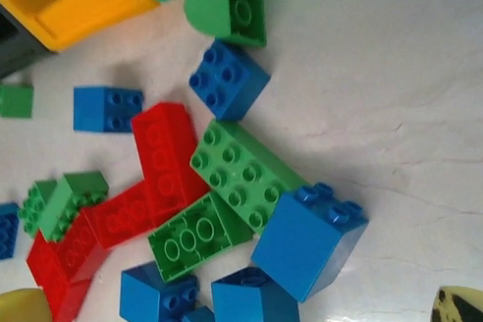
If a divider were set up midway between the long green brick @ (78, 189) and the green lego @ (204, 230), which compartment would the green lego @ (204, 230) end up in, from the camera's view: right or left?
Answer:
right
If the arm on the image's left takes whichever of the two is further left, which does it take, the green lego @ (204, 230) or the long green brick @ (78, 189)?
Answer:
the long green brick
